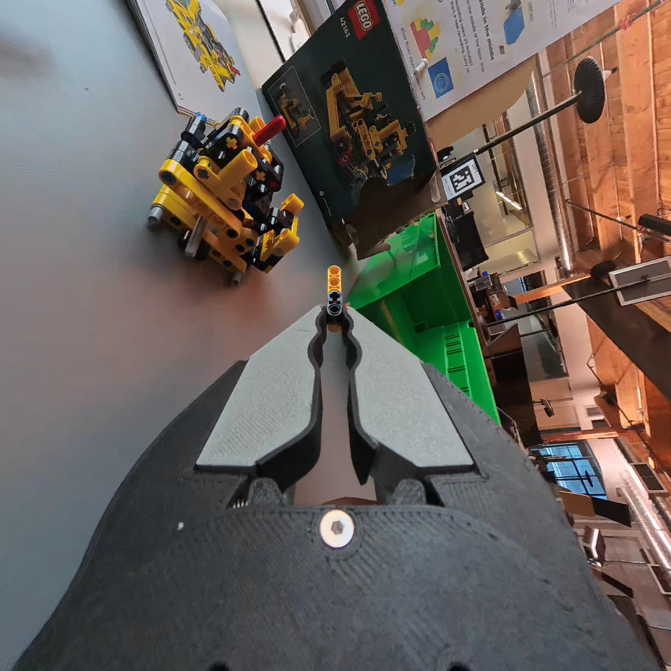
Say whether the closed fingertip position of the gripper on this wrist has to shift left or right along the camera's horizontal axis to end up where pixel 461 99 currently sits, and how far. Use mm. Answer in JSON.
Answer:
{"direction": "right", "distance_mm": 153}

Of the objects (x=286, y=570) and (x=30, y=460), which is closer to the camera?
(x=286, y=570)

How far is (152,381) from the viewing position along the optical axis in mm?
115

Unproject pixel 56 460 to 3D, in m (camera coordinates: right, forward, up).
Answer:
(-0.084, 0.085, -0.038)

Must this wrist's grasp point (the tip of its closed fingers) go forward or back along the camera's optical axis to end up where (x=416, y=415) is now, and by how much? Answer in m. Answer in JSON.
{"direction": "back", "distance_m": 0.076}

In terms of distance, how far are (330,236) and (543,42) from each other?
1.130ft

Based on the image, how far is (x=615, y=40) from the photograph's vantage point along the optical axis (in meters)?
3.800

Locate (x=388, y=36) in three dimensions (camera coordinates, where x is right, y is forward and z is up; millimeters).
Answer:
(42, 224, 238)

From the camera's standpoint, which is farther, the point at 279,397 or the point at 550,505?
the point at 279,397

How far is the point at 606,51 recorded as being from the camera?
156.92 inches

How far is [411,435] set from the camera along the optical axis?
7.1cm

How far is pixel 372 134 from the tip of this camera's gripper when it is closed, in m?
0.208

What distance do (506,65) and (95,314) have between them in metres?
0.483

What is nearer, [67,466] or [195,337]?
[67,466]

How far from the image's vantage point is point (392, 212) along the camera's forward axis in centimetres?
30.1

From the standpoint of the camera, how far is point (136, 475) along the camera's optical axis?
0.062 meters

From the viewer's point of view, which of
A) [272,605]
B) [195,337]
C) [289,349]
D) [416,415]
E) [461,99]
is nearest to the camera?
[272,605]

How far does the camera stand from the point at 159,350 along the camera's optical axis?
0.121m

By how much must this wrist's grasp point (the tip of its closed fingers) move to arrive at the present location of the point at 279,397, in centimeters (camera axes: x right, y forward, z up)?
(-1.6, -7.1, -3.2)

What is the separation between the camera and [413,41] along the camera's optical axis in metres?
0.309

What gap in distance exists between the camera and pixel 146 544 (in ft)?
0.167

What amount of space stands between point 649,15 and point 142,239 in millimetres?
6038

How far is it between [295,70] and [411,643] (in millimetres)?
359

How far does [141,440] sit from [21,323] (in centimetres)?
5.3

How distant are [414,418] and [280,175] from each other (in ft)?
0.434

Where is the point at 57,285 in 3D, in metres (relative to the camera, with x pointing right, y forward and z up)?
(-0.096, 0.097, 0.017)

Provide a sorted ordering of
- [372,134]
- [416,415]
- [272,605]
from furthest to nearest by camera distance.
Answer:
[372,134] → [416,415] → [272,605]
